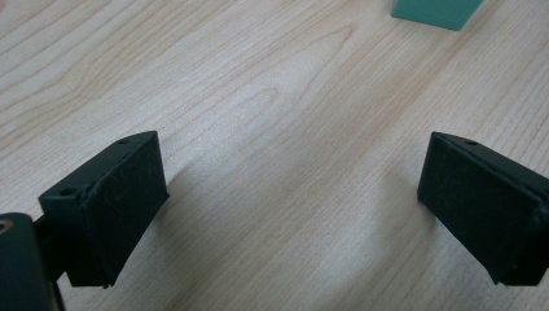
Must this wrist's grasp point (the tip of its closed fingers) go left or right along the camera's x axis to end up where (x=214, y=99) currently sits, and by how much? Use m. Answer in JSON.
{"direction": "left", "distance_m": 0.029}

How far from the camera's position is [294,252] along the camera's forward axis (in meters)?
0.090

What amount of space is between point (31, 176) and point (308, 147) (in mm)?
100

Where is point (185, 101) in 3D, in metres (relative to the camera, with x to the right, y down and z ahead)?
(-0.035, -0.021, 0.111)

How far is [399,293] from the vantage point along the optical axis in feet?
0.283

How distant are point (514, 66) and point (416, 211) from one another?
83 mm

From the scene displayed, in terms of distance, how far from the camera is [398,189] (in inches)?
3.88

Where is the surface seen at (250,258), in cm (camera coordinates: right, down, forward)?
(-0.8, 3.3, 9.0)

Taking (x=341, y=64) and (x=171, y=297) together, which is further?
(x=341, y=64)

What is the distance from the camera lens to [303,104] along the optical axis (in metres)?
0.111

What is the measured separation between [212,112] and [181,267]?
5.7 centimetres

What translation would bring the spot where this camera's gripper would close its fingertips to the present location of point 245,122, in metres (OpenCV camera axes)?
(-0.016, -0.008, 0.000)

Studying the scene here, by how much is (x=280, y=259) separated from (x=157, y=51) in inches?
3.90

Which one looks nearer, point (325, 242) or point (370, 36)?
point (325, 242)

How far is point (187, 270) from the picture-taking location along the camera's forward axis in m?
0.088

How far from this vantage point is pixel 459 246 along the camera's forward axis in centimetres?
9.2

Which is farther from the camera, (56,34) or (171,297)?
(56,34)

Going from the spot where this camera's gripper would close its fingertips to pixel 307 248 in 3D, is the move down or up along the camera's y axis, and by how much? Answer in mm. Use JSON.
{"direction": "down", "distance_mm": 35}

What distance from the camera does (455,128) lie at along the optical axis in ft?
0.354

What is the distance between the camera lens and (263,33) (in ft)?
0.410

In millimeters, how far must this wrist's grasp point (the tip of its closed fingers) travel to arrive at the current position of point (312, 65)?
37

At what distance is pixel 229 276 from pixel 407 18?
13.2 cm

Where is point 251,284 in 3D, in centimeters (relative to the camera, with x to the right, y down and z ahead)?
(-0.7, 4.0, 8.7)

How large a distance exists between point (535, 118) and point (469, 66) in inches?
1.25

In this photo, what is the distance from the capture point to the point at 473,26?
128mm
